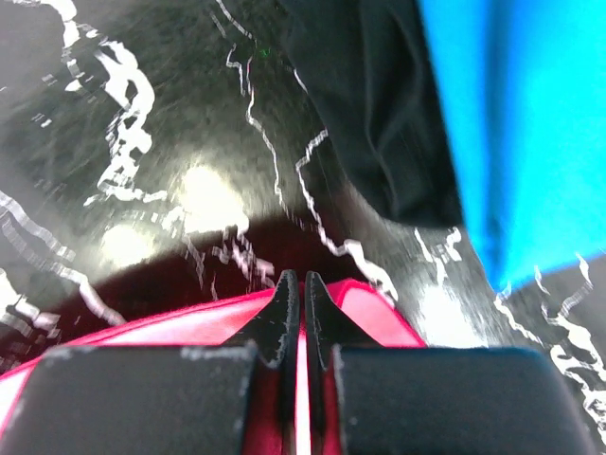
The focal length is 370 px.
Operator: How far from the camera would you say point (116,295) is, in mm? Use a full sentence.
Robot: Along the camera's viewing axis, point (116,295) is 204 millimetres out.
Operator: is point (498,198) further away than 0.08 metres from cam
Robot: yes
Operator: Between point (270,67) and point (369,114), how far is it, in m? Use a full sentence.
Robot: The segment joining point (369,114) and point (270,67) has a length of 0.049 metres.
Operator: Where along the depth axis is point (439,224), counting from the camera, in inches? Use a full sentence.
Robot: Along the camera's viewing axis, point (439,224) is 5.5 inches out.
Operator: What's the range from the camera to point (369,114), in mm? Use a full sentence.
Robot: From where the picture was taken, point (369,114) is about 123 millimetres away.
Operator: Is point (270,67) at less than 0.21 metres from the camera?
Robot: yes
